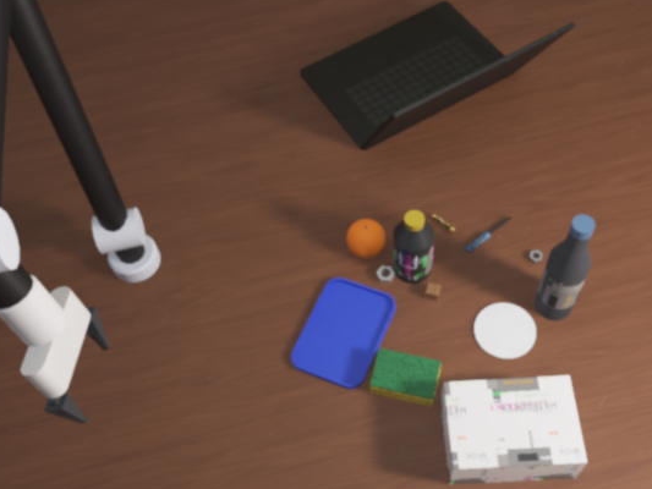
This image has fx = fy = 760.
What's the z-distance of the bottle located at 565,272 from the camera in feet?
3.5 feet
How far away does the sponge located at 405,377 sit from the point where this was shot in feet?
3.7 feet
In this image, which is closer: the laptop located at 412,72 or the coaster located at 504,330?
The coaster
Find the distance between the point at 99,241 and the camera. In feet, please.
4.0 feet
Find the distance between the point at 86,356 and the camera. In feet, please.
4.0 feet
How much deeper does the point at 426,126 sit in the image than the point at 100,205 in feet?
0.9 feet
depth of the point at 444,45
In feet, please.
5.0 feet
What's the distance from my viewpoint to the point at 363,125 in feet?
4.7 feet
